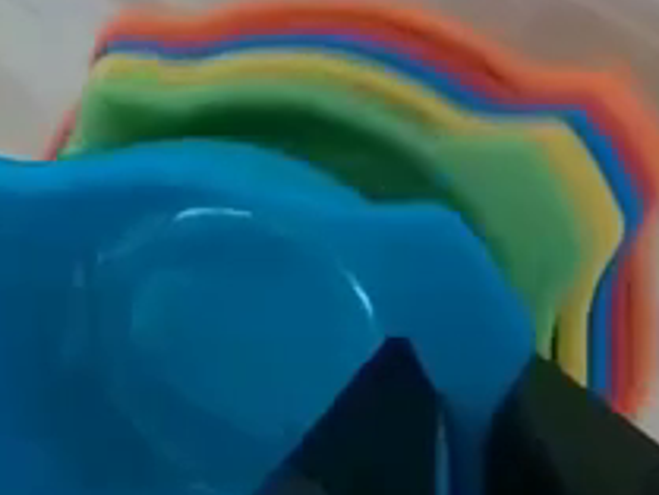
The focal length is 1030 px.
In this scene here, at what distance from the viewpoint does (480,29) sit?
0.573 ft

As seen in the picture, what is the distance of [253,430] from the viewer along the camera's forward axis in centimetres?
11.8

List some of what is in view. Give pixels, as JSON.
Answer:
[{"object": "light blue measuring cup", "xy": [152, 383]}]

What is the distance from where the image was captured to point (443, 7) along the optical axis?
17.6 cm

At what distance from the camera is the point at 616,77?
17.1cm

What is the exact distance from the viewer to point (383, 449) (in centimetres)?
7.8

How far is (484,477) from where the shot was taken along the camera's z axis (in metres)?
0.096
